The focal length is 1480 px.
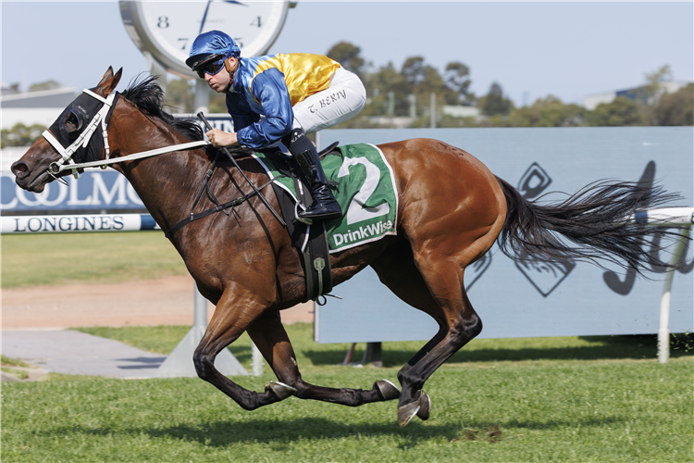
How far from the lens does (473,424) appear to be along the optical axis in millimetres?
8961

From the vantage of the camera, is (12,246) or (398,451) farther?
(12,246)

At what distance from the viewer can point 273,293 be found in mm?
7707

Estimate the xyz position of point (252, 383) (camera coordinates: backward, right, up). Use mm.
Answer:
(-11234, -719, -1153)

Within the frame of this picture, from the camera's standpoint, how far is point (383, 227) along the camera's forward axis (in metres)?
8.04

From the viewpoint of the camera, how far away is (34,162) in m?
7.57

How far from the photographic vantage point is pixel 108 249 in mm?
36344

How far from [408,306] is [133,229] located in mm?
2748

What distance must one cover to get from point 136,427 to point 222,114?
14.0 ft

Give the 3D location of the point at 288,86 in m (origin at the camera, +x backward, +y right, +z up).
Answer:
(-7.88, -0.31, 0.77)

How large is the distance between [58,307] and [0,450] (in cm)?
1383

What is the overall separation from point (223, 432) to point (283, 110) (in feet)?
7.66

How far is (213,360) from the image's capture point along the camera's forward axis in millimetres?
7598

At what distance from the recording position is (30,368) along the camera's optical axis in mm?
14219

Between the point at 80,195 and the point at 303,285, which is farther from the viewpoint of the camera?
the point at 80,195

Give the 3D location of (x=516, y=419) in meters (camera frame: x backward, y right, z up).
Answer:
(-9.16, 1.05, -1.16)

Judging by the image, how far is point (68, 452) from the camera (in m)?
8.03

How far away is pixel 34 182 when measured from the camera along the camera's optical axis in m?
7.58

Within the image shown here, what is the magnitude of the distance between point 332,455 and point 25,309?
14.2 m

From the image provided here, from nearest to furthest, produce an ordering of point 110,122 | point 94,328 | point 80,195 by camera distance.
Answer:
1. point 110,122
2. point 80,195
3. point 94,328

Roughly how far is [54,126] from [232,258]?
3.79 ft

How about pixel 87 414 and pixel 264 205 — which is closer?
pixel 264 205

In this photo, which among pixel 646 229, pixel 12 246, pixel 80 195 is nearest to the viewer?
pixel 646 229
